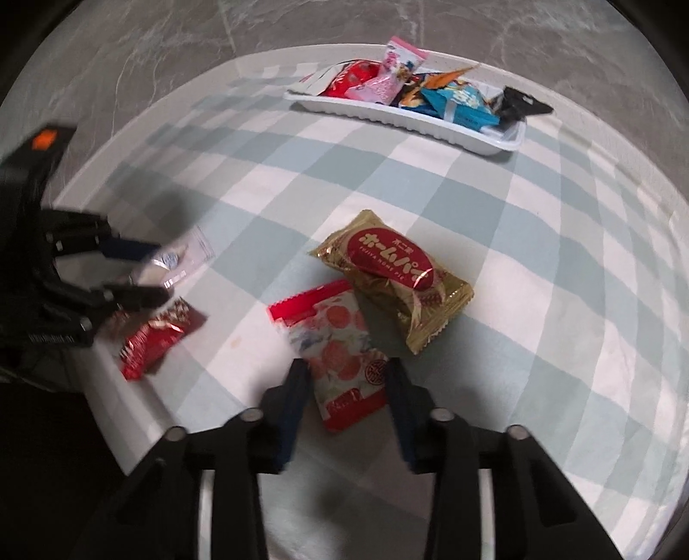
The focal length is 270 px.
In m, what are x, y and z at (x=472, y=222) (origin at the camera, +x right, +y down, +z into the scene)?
(0.087, -0.052, 0.161)

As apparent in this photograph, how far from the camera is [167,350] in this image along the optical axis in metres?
0.143

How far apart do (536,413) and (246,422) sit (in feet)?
0.449

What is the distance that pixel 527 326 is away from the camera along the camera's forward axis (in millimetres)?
125

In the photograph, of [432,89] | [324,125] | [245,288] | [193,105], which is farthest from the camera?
[193,105]

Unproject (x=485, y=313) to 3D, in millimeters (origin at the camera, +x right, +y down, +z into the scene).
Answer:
(78, 8, 132)

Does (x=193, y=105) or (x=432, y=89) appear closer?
(x=432, y=89)

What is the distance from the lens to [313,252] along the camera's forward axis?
0.511 ft

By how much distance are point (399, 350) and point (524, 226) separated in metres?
0.133

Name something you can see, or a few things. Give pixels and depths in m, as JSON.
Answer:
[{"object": "red-and-white peach-print packet", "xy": [340, 349], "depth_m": 0.124}, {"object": "gold packet", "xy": [392, 280], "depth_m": 0.119}]

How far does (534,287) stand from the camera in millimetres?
135

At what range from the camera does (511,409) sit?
0.107 meters

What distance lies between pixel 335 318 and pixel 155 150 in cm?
42.6

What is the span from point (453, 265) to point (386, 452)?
0.363 feet

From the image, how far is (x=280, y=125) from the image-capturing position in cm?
25.1

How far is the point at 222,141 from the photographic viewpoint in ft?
0.841

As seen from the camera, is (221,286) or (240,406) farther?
(221,286)

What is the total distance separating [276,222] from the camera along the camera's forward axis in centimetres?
17.9
